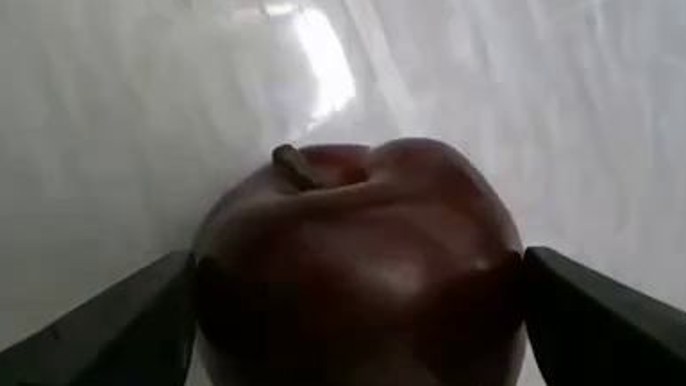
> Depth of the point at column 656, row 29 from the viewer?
19.3 cm.
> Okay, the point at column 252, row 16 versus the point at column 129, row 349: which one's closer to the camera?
The point at column 129, row 349.
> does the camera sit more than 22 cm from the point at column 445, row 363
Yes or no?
No.
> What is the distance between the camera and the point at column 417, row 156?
11.4 cm.
